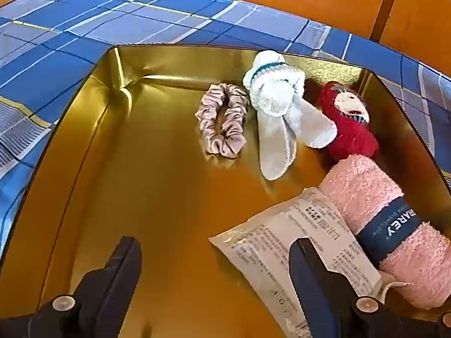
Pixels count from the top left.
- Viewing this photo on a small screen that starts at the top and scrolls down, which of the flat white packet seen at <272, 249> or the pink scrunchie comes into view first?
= the pink scrunchie
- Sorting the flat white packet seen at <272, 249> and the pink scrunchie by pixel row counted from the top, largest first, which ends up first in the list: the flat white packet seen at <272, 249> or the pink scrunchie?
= the flat white packet
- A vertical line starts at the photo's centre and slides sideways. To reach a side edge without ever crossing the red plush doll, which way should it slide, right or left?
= left
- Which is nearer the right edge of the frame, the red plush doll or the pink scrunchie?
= the red plush doll
